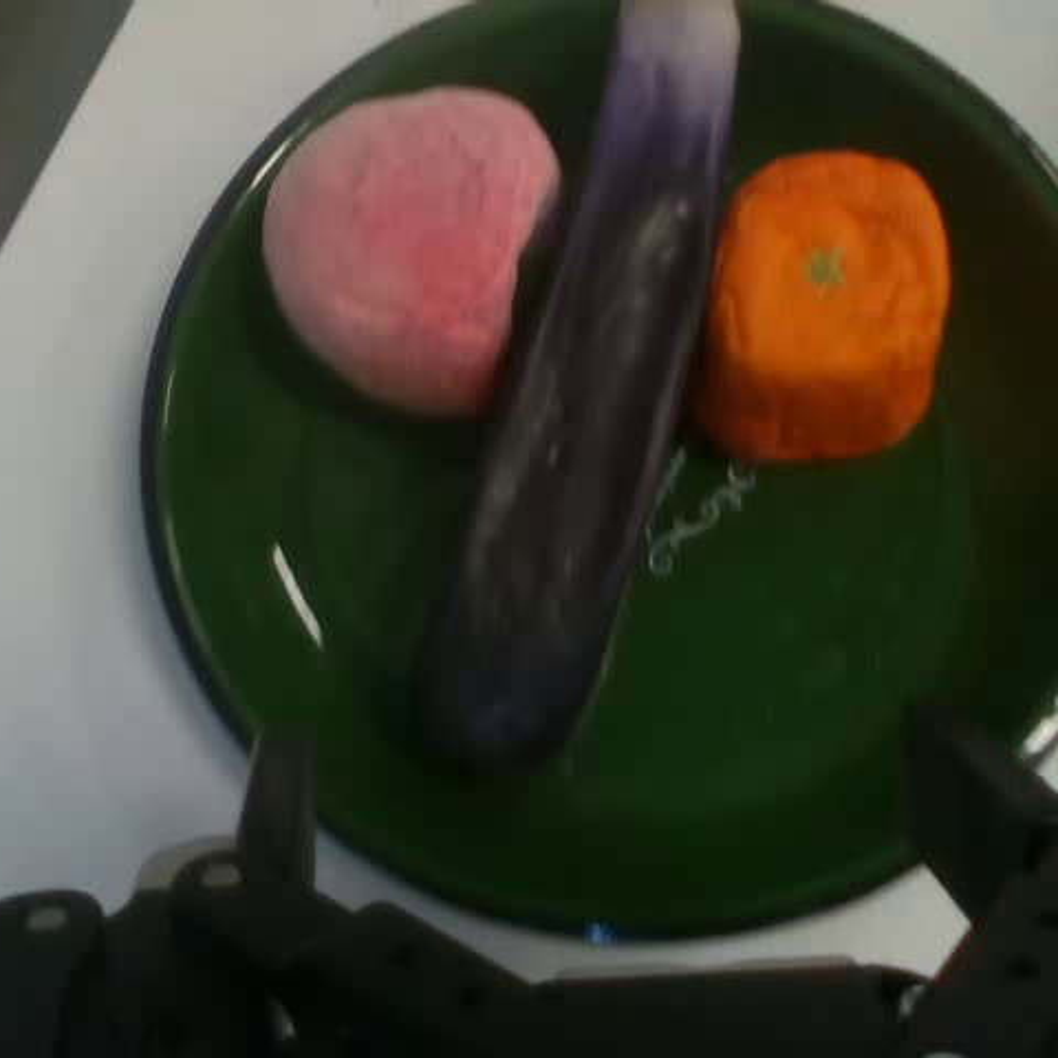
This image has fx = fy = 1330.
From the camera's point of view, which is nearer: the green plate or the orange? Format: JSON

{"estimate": "orange"}

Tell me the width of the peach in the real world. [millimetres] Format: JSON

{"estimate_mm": 62}

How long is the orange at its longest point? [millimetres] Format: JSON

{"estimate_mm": 68}

